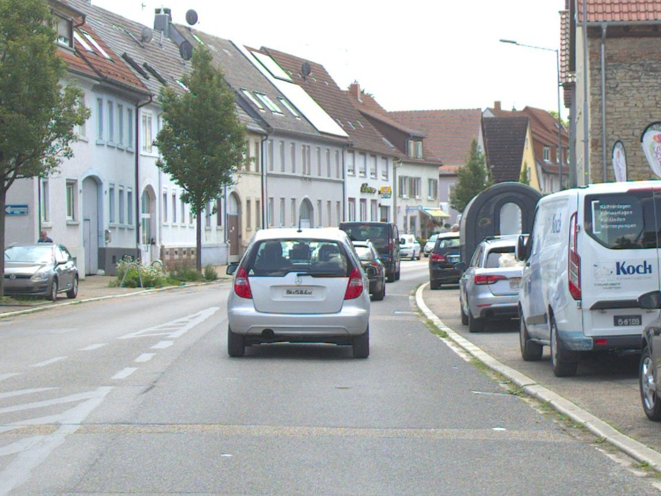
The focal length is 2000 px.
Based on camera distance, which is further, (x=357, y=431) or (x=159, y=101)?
(x=159, y=101)

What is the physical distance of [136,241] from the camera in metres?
72.3

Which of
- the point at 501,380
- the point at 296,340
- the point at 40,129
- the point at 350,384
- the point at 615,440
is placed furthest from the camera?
the point at 40,129

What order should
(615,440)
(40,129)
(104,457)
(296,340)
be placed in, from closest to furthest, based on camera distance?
(104,457), (615,440), (296,340), (40,129)

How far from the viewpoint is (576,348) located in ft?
67.7

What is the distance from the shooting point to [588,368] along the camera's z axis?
815 inches

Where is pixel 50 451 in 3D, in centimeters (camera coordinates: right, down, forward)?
(-195, 141, 1390)

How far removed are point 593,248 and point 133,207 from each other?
52.3 meters

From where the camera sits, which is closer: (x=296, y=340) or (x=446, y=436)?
(x=446, y=436)

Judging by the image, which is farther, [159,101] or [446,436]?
[159,101]

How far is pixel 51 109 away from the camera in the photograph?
46045 millimetres

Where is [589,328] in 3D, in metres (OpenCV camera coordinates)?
(2.62, 0.81, 20.28)

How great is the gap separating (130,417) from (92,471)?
3898 millimetres

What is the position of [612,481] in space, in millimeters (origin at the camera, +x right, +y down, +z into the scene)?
(1827, 1500, 12966)

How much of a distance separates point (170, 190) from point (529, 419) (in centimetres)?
6218

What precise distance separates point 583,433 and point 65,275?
33.8m

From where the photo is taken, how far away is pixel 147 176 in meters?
74.0

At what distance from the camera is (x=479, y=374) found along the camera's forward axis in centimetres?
2292

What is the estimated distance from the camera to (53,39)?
45728 mm

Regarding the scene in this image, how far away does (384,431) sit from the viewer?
52.4ft

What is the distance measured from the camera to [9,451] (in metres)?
13.9

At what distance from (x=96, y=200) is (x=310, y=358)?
1628 inches

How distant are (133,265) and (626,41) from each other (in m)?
17.7
